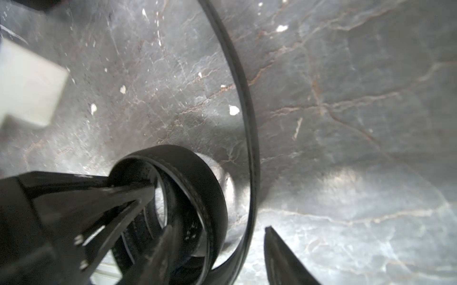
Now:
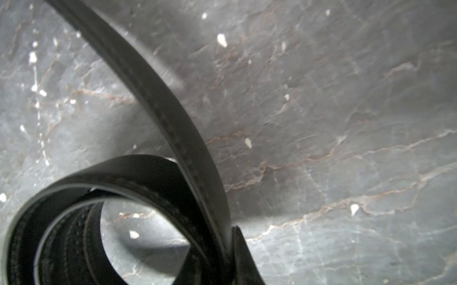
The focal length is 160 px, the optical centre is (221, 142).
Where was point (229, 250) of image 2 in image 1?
moved
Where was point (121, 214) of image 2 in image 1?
[224, 86]
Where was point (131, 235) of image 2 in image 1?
[233, 112]
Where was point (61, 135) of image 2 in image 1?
[176, 8]
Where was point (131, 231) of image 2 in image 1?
[233, 107]
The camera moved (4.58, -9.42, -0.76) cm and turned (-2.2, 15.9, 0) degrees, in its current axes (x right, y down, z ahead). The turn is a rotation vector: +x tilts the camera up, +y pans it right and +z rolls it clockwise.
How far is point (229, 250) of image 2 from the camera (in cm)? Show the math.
Same point in image 1: it moved, so can't triangulate
Estimated depth ≈ 6.7 cm
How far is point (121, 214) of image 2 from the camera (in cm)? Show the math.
Same point in image 1: (224, 86)
Lens distortion: small, but non-square pixels can throw off triangulation
Estimated depth ≈ 12.1 cm
